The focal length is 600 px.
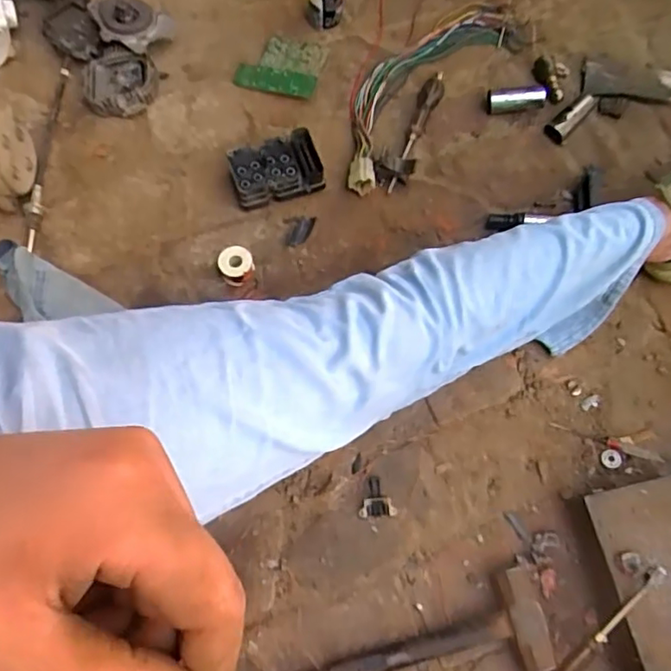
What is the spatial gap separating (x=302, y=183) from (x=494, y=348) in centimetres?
34.3

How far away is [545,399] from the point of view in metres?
0.724

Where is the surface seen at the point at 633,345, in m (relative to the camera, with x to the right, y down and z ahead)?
(0.368, 0.012, 0.739)

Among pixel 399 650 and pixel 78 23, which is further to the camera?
pixel 78 23

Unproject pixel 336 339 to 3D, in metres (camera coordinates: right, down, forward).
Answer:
(0.001, 0.003, 0.505)

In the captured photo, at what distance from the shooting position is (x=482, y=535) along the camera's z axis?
0.677 m

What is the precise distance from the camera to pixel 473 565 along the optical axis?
66.8cm

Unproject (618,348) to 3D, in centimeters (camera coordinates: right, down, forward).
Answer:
(35.0, 1.5, 73.8)

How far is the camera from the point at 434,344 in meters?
0.543

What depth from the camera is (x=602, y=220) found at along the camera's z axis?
0.640m

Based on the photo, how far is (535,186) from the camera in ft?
2.624

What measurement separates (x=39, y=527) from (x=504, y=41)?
35.75 inches

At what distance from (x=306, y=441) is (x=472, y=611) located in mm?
310

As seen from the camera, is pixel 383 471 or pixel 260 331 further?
pixel 383 471

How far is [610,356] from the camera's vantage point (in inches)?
28.97

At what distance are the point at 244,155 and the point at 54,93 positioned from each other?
33.6 cm

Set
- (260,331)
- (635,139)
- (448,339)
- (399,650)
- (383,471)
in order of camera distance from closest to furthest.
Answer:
(260,331), (448,339), (399,650), (383,471), (635,139)

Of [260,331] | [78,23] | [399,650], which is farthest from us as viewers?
[78,23]

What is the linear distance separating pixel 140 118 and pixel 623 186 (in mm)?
676

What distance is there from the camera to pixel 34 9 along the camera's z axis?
3.088 feet

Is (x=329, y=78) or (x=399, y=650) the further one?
(x=329, y=78)

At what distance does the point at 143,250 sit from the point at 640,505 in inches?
26.25

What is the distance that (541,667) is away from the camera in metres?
0.600
